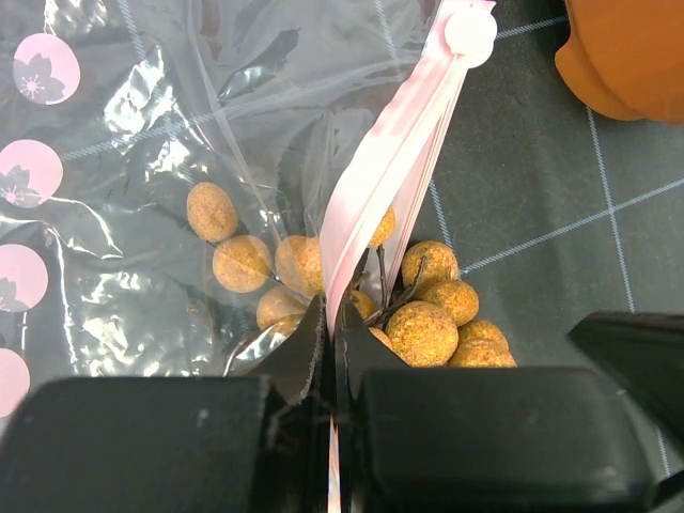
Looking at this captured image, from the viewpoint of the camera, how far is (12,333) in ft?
0.561

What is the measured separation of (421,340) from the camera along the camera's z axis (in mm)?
152

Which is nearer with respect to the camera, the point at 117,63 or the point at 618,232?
the point at 117,63

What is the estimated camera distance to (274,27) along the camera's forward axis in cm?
18.3

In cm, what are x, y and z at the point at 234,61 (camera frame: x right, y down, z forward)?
(-4.7, -8.5, 18.0)

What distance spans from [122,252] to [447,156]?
15.9 centimetres

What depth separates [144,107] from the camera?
17.5cm

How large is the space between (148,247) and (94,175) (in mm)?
36

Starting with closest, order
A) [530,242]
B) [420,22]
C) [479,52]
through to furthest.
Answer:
1. [479,52]
2. [420,22]
3. [530,242]

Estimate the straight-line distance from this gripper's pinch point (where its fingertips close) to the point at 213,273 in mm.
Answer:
68

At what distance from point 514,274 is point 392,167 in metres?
0.136

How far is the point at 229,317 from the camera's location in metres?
0.190

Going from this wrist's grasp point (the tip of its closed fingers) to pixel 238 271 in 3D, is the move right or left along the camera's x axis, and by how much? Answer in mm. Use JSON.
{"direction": "left", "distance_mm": 43}

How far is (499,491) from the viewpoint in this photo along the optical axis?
2.8 centimetres

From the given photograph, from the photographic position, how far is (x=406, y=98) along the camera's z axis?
127mm

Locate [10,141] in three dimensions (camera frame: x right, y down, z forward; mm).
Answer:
(-132, -47, 165)

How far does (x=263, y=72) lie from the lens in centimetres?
18.4

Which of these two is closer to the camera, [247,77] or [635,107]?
[247,77]

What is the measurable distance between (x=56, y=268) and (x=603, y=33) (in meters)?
0.261

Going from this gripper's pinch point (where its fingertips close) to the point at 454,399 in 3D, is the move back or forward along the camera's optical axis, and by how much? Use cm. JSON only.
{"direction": "back", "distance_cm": 11.6}

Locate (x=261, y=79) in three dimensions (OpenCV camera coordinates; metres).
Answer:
(-0.036, -0.079, 0.184)

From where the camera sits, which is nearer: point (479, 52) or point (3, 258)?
point (479, 52)

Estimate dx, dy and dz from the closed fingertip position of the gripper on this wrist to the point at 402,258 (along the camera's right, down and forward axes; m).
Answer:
(0.030, -0.019, 0.038)

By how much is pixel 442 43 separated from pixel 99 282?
164 mm

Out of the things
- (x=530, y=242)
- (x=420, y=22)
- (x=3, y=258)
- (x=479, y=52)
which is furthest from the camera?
(x=530, y=242)

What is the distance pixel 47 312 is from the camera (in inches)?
6.87

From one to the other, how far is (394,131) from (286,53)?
9.2cm
